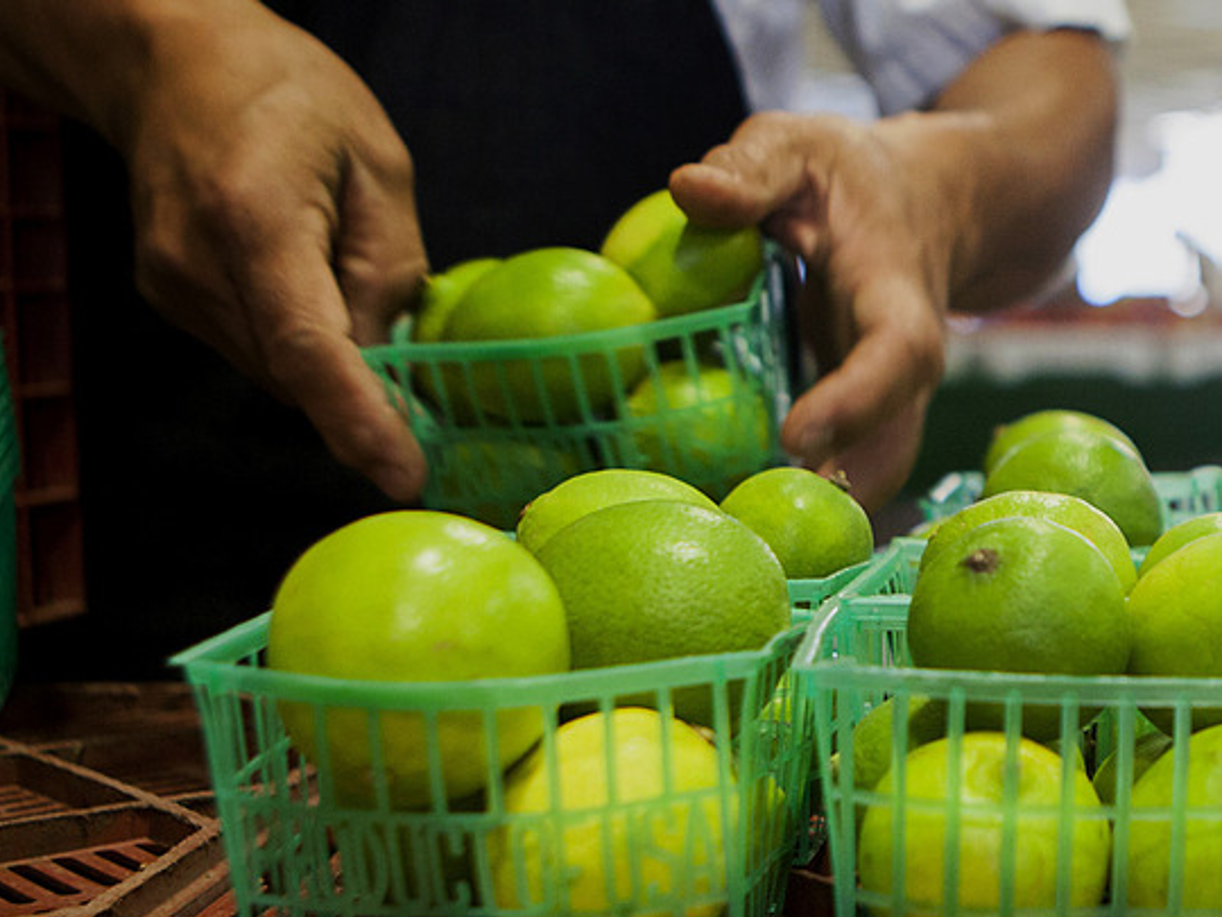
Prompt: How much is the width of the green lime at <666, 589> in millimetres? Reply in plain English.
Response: Just about 50 mm.

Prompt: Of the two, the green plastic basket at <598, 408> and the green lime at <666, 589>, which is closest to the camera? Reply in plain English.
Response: Looks like the green lime.

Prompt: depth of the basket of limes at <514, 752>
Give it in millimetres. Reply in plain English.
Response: Roughly 336 mm from the viewpoint.

